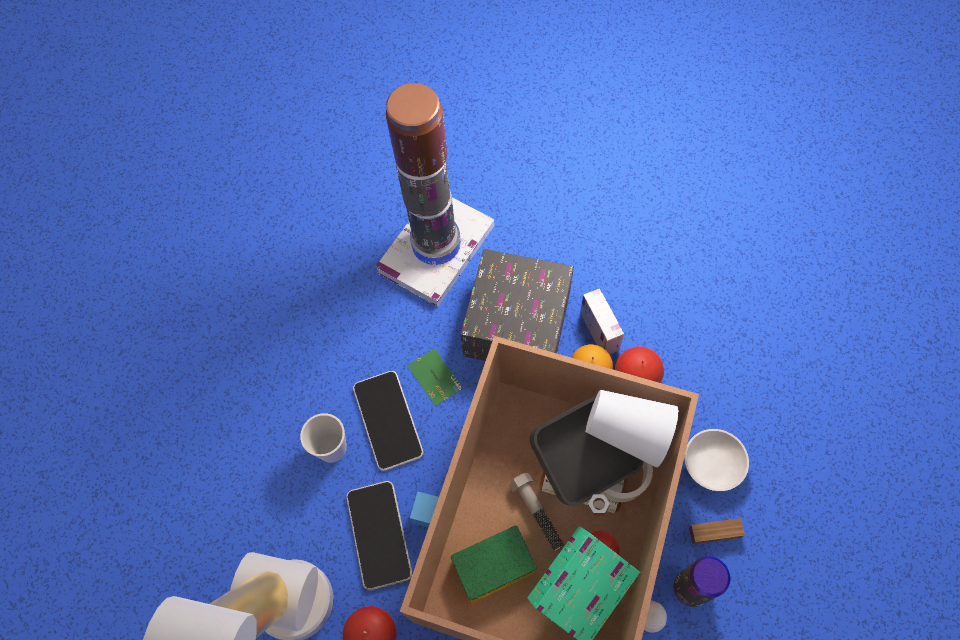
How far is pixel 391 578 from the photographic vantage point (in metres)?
1.27

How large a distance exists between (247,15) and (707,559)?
4.427 ft

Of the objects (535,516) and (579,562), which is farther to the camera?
(535,516)

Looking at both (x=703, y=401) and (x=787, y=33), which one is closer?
(x=703, y=401)

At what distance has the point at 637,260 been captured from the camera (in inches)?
58.21

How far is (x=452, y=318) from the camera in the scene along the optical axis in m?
1.45

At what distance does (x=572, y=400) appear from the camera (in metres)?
1.36

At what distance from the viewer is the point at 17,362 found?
1439 millimetres

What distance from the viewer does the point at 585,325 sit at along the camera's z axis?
1.43m

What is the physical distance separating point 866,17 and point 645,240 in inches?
26.70

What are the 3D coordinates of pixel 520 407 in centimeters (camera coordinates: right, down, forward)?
(6.5, 14.0, 137.4)

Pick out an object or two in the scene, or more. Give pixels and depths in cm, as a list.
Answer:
- box (583,586): 115.6 cm
- bowl (716,460): 132.8 cm

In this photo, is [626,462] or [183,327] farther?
[183,327]

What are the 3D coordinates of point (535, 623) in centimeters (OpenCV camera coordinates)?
(8.0, 43.9, 124.1)

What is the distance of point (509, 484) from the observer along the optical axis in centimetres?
130.6

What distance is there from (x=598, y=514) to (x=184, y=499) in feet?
2.10

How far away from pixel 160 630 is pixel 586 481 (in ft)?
1.95

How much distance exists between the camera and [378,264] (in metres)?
1.47
